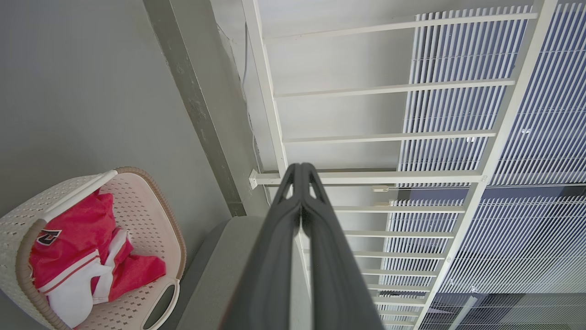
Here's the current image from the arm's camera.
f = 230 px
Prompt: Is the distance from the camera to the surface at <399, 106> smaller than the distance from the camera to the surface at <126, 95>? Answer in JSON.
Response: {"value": false}

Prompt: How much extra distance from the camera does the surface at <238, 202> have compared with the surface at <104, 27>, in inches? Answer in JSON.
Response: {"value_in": 19.4}

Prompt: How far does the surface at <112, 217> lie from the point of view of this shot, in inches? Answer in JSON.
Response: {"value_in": 15.5}

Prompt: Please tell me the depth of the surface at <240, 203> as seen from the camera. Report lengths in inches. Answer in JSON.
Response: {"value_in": 37.8}

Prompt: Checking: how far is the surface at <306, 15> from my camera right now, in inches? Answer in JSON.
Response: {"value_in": 33.4}

